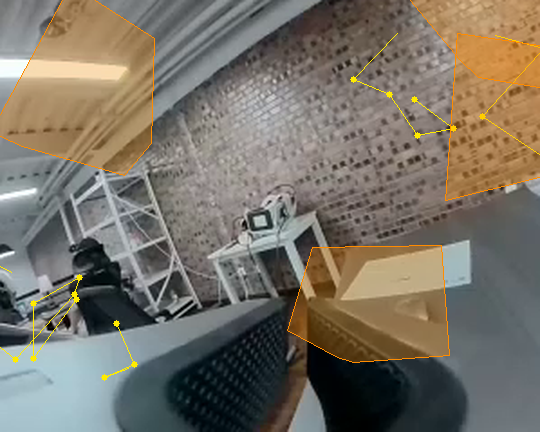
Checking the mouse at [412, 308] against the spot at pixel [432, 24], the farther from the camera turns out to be the spot at pixel [432, 24].
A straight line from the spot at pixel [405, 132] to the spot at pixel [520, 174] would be 0.92 m long.
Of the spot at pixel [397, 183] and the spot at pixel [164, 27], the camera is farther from the spot at pixel [164, 27].
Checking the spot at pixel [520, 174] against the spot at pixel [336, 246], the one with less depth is the spot at pixel [520, 174].
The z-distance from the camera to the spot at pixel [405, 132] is 1.79 m.
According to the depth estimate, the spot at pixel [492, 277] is 0.44 m from the camera.
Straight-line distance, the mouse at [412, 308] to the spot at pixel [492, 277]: 0.17 m.
